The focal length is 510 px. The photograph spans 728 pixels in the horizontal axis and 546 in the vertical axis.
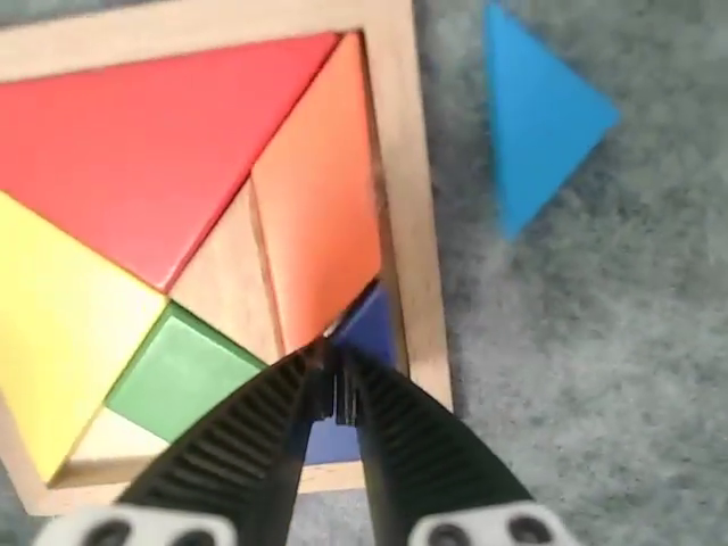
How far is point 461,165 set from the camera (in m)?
0.115

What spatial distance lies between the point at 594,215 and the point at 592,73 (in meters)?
0.031

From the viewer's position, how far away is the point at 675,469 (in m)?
0.140

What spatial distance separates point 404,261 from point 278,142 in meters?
0.037

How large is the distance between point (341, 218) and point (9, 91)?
7.2 cm

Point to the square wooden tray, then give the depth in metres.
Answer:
(400, 171), 0.107 metres

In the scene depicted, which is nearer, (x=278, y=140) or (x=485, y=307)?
(x=278, y=140)

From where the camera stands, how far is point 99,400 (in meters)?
0.130

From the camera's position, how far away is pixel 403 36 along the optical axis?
98 millimetres

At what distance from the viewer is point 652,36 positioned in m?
0.105

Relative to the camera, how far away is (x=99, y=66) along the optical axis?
0.334 feet

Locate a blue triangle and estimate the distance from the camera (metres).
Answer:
(535, 120), 0.103 metres

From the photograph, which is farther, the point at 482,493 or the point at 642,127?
the point at 642,127

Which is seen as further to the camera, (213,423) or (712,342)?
(712,342)

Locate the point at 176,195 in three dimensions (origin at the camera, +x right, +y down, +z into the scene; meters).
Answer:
(-0.042, -0.017, 0.109)

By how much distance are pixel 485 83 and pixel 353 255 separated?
1.81 inches

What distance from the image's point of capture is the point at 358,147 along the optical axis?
4.13 inches

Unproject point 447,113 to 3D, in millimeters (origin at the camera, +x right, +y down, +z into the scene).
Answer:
(16, -35, 112)

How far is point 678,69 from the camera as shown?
10.7 centimetres
